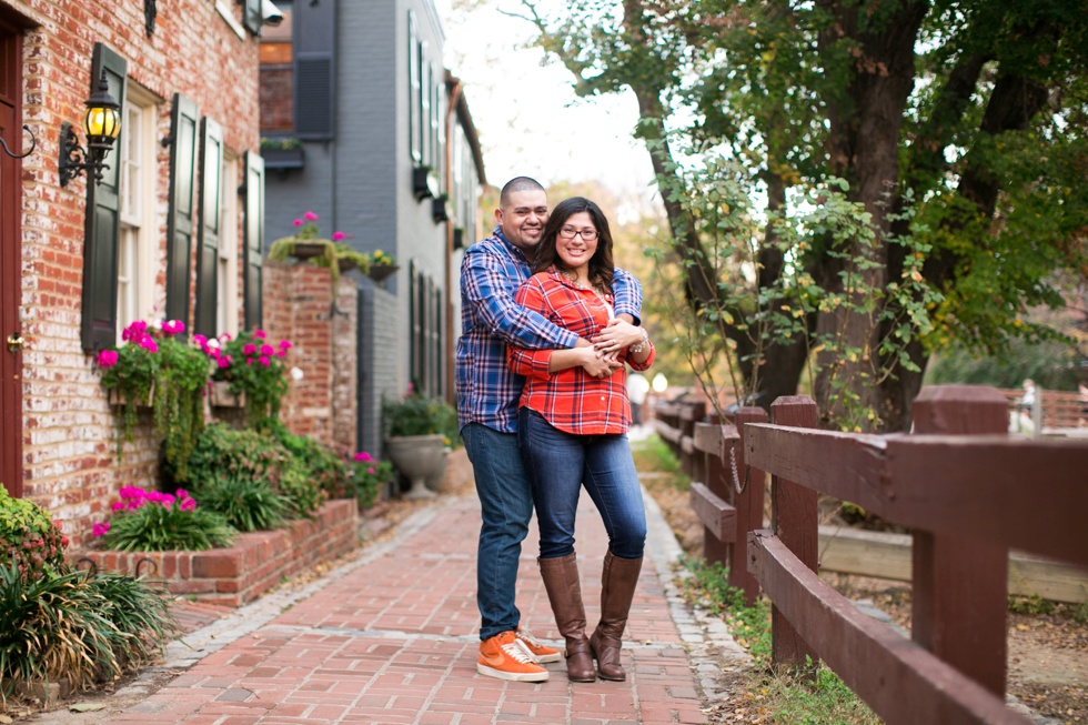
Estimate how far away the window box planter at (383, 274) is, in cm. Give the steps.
Endpoints: (368, 270), (397, 270)
Physical size ≈ 32.0 cm
Size in the image = 397 - 368 = 29 px
Focal length ≈ 1090 px
Distance = focal length * physical size / size in the image = 1090 * 32.0 / 29 = 1202.8 cm
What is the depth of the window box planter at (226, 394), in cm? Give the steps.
Endpoints: (209, 394), (245, 394)
Physical size ≈ 25.6 cm
Size in the image = 245 - 209 = 36 px
Distance = focal length * physical size / size in the image = 1090 * 25.6 / 36 = 775.1 cm
